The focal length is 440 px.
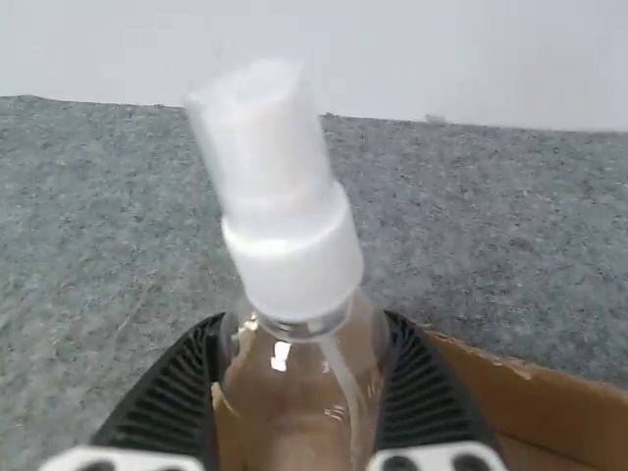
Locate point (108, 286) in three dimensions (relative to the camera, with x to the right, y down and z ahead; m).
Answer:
(-0.137, 0.032, 0.284)

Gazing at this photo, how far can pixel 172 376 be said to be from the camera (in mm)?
95

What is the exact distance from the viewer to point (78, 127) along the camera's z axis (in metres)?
0.392

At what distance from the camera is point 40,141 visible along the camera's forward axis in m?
0.382

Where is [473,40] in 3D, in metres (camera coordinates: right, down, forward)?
(0.110, -0.143, 0.324)

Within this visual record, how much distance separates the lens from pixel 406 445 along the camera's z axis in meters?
0.080

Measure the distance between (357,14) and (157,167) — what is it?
19.4 cm

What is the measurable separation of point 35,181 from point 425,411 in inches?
14.52

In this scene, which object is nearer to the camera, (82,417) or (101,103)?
(82,417)

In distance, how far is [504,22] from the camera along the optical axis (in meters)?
0.311

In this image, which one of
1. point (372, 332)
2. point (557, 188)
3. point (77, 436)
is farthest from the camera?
point (557, 188)

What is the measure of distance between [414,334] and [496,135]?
0.289 m

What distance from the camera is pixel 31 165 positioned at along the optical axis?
363 millimetres

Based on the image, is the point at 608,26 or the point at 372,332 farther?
the point at 608,26

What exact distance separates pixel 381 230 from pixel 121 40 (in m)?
0.270

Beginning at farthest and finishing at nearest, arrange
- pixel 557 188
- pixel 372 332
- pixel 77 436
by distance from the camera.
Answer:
pixel 557 188 → pixel 77 436 → pixel 372 332

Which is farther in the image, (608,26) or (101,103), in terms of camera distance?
(101,103)

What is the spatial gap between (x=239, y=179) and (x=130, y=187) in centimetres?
30.0

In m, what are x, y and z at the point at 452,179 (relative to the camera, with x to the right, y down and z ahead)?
(0.098, -0.043, 0.334)

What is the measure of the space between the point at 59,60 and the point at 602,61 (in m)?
0.442

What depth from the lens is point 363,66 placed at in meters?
0.353

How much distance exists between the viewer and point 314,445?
0.107 meters

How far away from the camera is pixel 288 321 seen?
0.095 metres
